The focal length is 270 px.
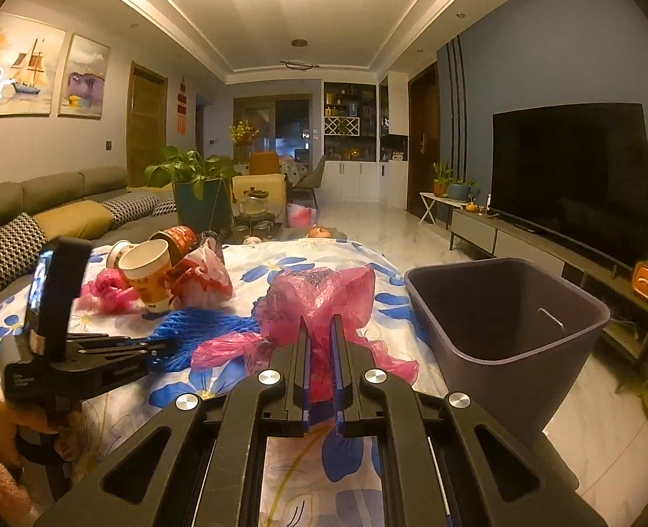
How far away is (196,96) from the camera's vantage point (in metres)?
3.668

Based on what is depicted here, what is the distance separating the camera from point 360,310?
137 millimetres

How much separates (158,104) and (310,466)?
4.004 metres

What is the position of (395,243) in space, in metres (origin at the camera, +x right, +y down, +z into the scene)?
(0.687, -0.193, 2.543)

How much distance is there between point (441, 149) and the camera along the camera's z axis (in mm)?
3026

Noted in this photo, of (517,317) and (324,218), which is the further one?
(324,218)

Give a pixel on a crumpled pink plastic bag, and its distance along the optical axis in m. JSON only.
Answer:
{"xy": [317, 297], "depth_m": 0.127}

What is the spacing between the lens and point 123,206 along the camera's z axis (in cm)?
164.2

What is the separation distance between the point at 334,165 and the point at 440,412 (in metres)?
5.107

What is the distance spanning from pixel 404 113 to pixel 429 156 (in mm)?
1102

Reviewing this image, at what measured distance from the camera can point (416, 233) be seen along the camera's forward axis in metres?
2.900

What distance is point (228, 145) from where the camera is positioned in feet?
15.163

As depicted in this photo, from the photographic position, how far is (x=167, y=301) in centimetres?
30.4

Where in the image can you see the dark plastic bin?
[510,358]

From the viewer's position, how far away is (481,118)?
2076 millimetres

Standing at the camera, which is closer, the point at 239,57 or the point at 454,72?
the point at 454,72

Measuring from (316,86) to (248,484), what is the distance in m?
5.447

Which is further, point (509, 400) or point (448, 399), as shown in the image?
point (509, 400)

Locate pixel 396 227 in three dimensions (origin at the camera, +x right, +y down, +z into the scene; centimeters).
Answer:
(86.3, -42.5, 312.1)
